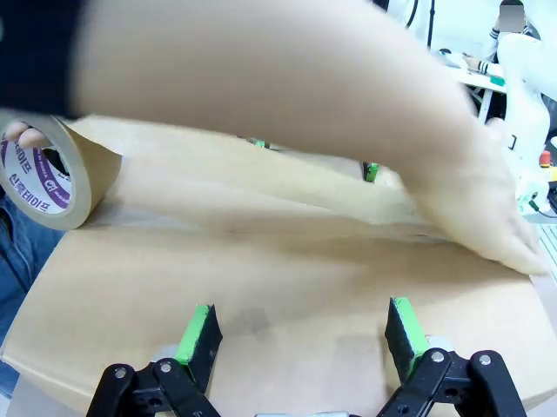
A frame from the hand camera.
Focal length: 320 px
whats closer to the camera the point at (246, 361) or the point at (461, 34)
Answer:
the point at (246, 361)
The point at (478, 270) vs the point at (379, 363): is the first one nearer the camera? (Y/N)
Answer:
N
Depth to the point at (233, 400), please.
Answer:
approx. 11.7 cm
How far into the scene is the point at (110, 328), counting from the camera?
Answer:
approx. 14.2 cm
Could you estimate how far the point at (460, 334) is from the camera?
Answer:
approx. 13.9 cm
